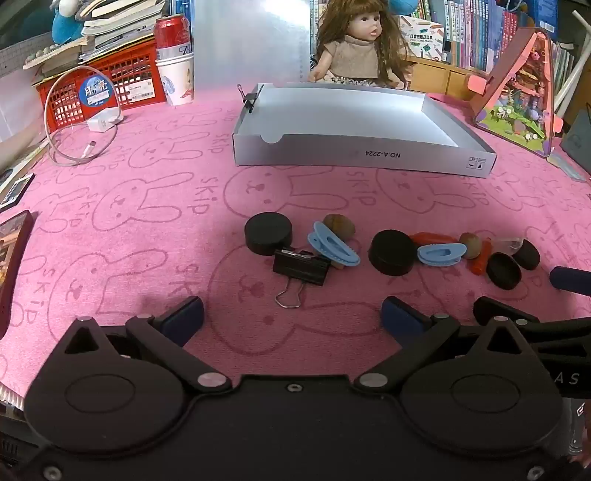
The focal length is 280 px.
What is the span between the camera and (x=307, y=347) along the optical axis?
0.469 feet

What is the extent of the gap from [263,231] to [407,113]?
375mm

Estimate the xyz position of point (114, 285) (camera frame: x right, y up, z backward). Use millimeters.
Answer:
(-129, -37, -166)

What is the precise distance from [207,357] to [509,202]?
0.336 m

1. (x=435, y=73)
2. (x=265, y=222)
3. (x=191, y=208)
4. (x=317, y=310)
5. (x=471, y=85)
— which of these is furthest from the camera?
(x=435, y=73)

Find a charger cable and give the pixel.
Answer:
(102, 120)

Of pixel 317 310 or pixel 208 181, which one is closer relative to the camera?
pixel 317 310

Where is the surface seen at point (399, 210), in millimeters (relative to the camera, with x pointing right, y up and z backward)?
(91, 20, -227)

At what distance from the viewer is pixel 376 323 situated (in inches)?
6.01

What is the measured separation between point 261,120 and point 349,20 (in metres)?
0.261

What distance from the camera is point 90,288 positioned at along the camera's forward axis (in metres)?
0.161

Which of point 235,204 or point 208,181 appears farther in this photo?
point 208,181

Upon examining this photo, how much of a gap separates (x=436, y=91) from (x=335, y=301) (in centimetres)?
61.4

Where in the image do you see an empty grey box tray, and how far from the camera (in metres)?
(364, 154), 0.262 metres

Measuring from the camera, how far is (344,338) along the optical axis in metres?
0.146

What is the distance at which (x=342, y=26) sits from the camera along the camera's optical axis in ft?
1.272

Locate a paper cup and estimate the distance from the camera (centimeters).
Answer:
(177, 80), 42.8 centimeters

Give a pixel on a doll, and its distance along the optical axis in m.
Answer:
(354,44), 0.417 m

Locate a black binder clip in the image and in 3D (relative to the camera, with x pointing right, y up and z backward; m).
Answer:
[301, 266], at (0.004, -0.020, -0.169)

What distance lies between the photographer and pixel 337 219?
0.194 m

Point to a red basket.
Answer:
(106, 87)

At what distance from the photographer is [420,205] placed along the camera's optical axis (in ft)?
0.770

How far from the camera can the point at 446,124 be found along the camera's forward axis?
0.362 meters
